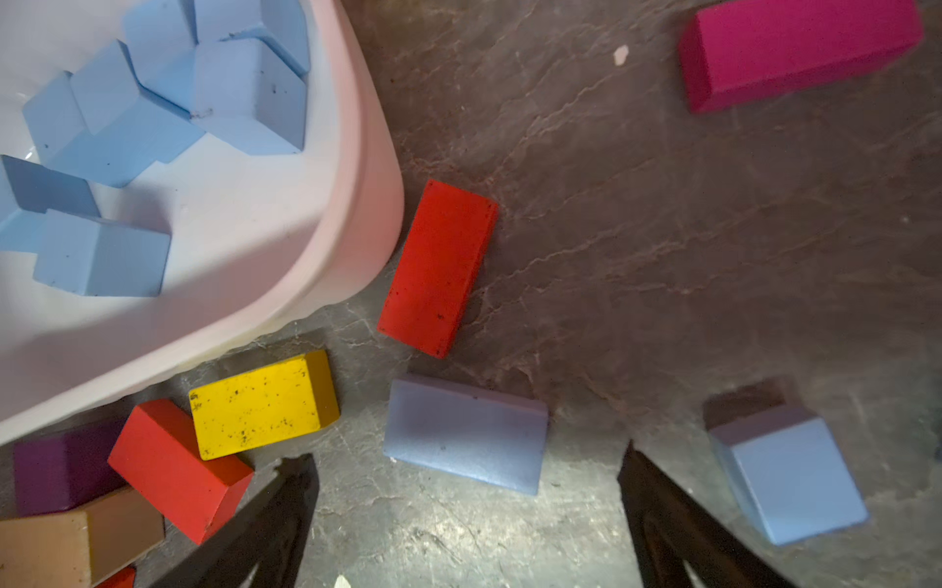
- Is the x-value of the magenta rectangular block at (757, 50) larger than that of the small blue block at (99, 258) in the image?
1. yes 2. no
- 1
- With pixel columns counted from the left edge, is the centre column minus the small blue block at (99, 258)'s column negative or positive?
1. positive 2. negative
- 1
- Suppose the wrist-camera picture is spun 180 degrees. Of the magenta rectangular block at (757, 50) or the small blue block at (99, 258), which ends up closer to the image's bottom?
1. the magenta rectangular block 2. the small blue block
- 1
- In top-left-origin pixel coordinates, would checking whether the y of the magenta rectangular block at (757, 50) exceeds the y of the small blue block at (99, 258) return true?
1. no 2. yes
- 1
